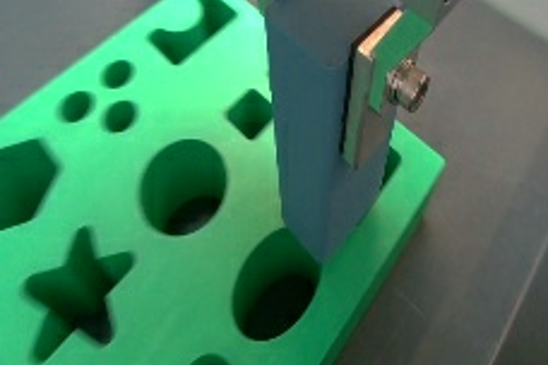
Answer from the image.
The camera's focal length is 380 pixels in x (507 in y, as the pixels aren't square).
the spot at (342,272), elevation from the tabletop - 50 mm.
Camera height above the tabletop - 234 mm.
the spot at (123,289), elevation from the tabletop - 50 mm.
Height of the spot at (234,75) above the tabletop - 50 mm.
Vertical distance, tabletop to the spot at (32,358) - 49 mm.
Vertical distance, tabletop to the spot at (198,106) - 50 mm.
